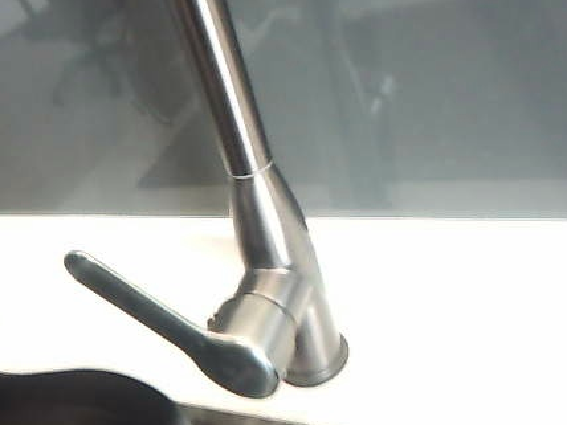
### Which object lies further away from the lens, pixel column 145, row 423 or pixel column 292, row 31?
pixel column 292, row 31

### What is the Euclidean distance between pixel column 145, row 423 and pixel column 198, row 33? (in cm) Leave out the unit.
21.6

### How far from the camera would you say pixel column 416, row 170 is? (in cm) Leave out the unit.
35.6

### What's the range from the camera to pixel column 198, row 33? (in cm) Leave out the unit.
26.5

### Can you tell how far pixel column 231, row 276 is from the camera? (in cm) Leave out the unit.
40.5

### How far is pixel column 485, row 15 from pixel column 416, row 170? (in cm) Leave out the unit.
9.2

### I'm wondering how far pixel column 247, row 309 is from pixel column 231, row 276. (in cm) Leave out the unit.
10.6

### I want to know how far pixel column 247, row 309 is from the camera. (in cm) Leave out the unit.
30.1

